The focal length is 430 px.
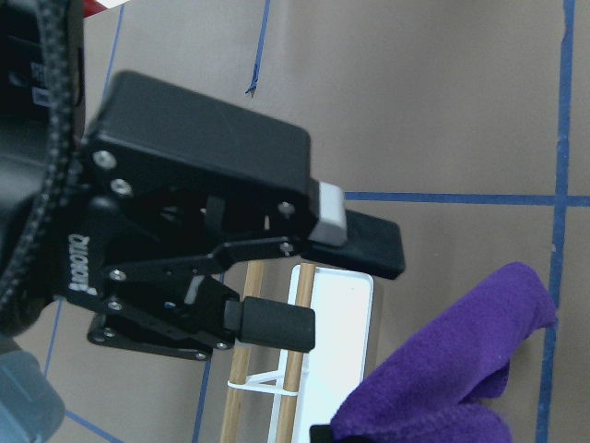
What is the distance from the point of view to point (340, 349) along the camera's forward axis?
1.602 ft

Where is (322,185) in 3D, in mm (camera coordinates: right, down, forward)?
(9, -12, 155)

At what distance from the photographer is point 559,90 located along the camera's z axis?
41.3cm

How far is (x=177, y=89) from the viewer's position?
13.8cm

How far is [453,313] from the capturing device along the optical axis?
248 millimetres

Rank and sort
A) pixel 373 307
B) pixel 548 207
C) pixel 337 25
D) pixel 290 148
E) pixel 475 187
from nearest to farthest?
pixel 290 148 < pixel 548 207 < pixel 475 187 < pixel 373 307 < pixel 337 25

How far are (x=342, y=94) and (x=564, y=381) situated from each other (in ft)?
1.292

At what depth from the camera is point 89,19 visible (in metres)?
0.967

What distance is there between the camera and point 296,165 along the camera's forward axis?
0.466 feet

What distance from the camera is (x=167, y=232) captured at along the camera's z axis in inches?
6.13

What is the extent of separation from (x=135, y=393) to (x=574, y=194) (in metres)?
0.643

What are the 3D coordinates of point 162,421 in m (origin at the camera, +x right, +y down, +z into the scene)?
(-0.194, 0.293, 0.620)

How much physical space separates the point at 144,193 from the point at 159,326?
0.087 meters

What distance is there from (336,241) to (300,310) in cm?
9.7

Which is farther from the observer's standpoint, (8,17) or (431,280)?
(431,280)

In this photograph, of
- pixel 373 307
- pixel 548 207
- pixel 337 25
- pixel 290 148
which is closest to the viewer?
pixel 290 148

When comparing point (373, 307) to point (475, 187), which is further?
point (373, 307)

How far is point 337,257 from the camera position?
16.0cm

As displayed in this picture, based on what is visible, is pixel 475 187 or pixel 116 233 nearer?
pixel 116 233

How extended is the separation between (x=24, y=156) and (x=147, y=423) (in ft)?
1.985

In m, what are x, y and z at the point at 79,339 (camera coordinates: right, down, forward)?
(-0.390, 0.215, 0.768)

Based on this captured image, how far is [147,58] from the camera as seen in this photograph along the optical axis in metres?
0.809

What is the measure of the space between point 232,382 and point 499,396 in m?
0.247
